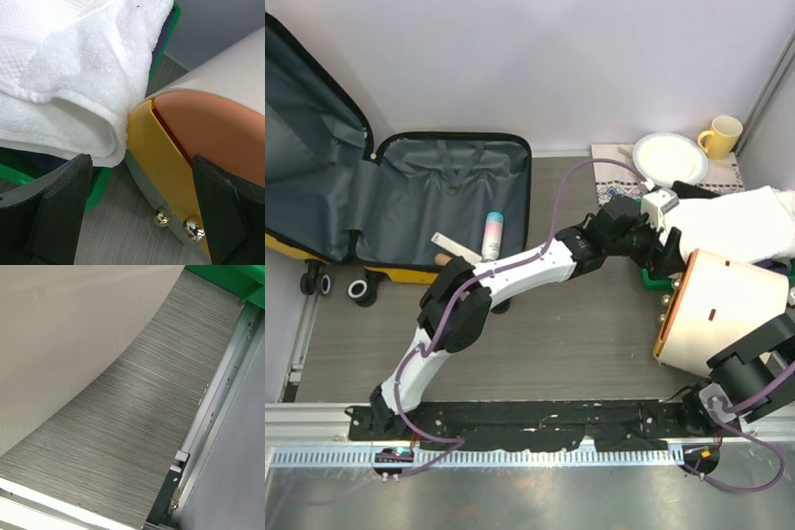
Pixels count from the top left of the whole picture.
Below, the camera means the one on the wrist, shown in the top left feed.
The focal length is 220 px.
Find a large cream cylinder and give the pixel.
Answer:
[257, 72]

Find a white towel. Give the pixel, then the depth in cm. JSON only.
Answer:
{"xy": [42, 66], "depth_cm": 17.2}

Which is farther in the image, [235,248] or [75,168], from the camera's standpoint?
[75,168]

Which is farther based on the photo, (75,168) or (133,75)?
(133,75)

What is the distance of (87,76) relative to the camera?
18.0 cm

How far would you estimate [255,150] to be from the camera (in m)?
0.109

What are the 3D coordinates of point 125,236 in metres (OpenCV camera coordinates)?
(-0.009, 0.138, 0.287)

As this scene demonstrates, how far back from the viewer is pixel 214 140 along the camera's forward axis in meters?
0.127

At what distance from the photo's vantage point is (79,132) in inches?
7.54

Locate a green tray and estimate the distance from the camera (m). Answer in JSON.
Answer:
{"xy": [3, 168], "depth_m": 0.206}

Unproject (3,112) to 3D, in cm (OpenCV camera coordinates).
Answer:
(-9.7, -1.5, 16.9)

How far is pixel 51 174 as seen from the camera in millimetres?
109

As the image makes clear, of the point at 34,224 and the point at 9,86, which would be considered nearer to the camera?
the point at 34,224

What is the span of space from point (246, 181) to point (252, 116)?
0.111 feet

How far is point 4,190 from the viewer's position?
0.826ft

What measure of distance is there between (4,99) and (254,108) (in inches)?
6.81

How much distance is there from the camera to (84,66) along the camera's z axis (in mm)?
181

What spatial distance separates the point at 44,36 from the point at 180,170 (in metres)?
0.149

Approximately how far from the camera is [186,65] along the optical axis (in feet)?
1.445

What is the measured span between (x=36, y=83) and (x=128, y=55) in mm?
82
